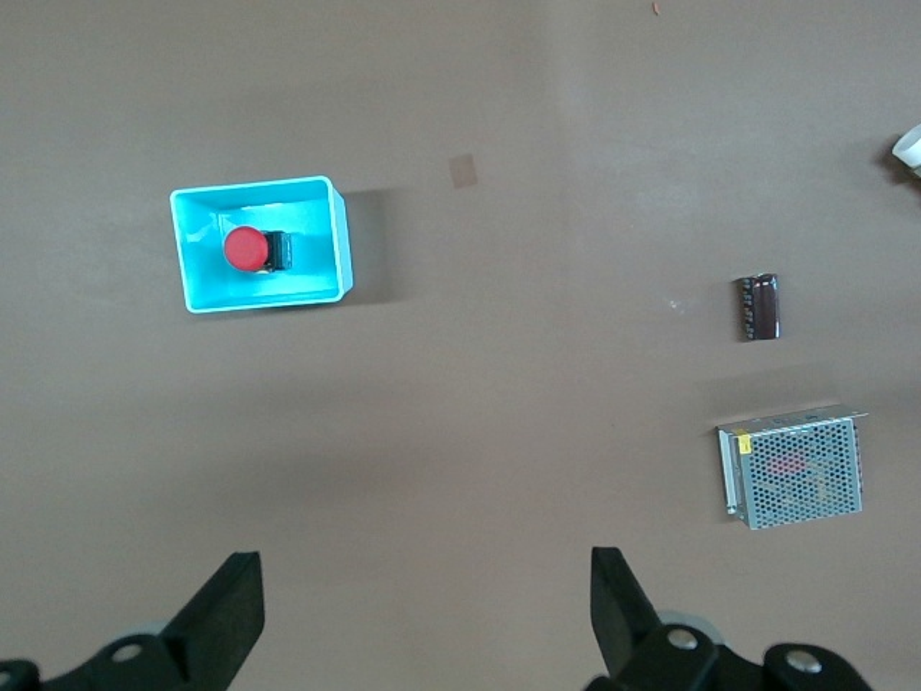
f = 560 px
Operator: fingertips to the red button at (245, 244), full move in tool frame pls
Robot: Left: 7.1 in, up: 5.0 in, forward: 12.9 in.
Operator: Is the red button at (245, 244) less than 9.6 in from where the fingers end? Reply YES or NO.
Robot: NO.
